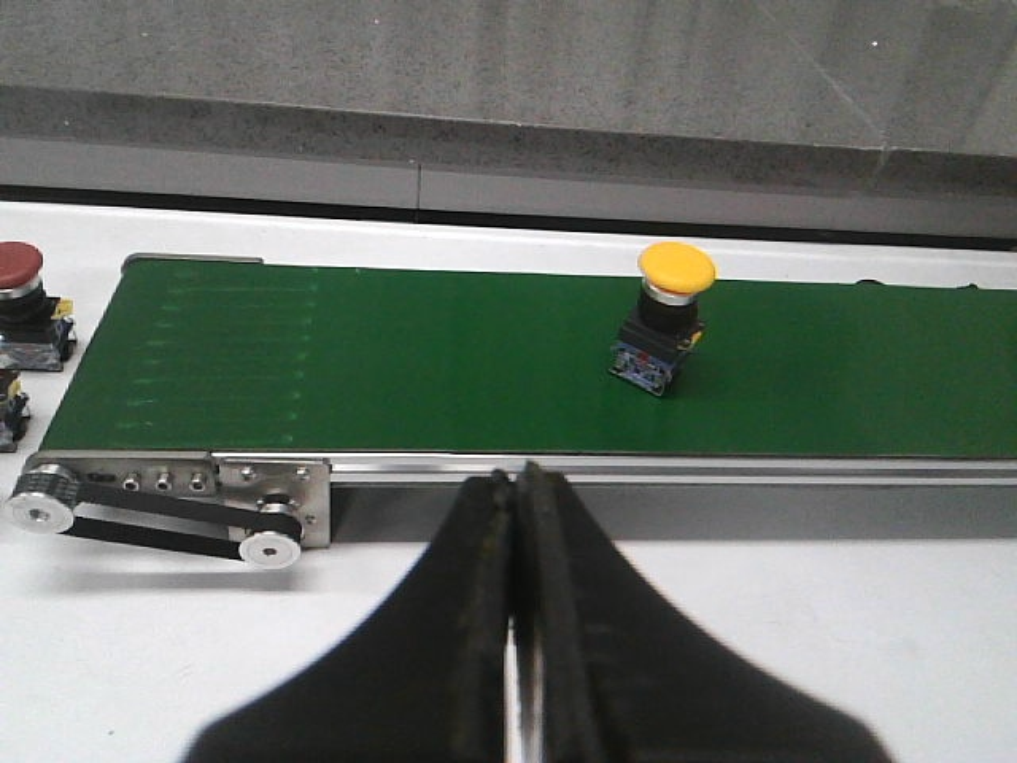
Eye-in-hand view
> After a left-right flip of the picture, where would the yellow-capped btn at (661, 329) sit relative to the red button at (19, 258): left or right?
left
> To avoid crossing, the arm entering from the image's left edge should take which object, the red button at (19, 258) or the yellow-capped btn?
the red button
> Would someone who claims the yellow button at (679, 269) lies left of the image centre be mistaken?
yes
